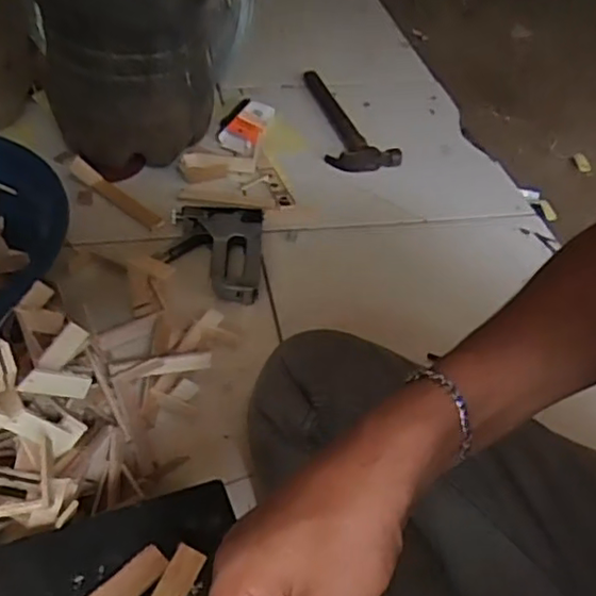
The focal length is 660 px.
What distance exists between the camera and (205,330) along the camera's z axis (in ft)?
2.281

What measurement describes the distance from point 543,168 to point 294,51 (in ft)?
1.993

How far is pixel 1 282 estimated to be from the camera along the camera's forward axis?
2.374 feet

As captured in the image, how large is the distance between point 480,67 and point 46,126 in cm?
110.5

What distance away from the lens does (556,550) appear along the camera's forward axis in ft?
1.442

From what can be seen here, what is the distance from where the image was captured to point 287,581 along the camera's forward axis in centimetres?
26.8

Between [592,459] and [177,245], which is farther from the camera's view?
[177,245]

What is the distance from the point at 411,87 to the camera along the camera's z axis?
1.158 m

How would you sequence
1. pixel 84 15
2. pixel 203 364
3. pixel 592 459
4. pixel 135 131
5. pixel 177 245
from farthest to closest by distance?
pixel 135 131 → pixel 177 245 → pixel 84 15 → pixel 203 364 → pixel 592 459

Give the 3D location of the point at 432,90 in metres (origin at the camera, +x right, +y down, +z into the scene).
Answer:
(0.229, -0.354, 1.164)

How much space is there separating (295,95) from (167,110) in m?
0.278

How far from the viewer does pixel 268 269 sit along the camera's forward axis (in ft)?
2.653

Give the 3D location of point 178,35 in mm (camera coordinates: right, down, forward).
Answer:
(-138, -301, 761)

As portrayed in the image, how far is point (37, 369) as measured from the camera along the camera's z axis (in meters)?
0.472

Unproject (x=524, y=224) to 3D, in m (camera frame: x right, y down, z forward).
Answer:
(0.301, -0.098, 0.914)

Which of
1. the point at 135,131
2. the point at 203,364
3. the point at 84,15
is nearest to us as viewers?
the point at 203,364

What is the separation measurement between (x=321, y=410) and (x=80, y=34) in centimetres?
51.6

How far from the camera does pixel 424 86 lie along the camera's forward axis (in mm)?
1168

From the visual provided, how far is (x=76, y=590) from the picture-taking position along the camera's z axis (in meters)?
0.393

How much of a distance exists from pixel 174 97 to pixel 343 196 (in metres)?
0.259

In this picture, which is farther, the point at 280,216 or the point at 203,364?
the point at 280,216

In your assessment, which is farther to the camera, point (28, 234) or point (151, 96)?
point (151, 96)

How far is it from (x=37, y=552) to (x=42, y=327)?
0.207 meters
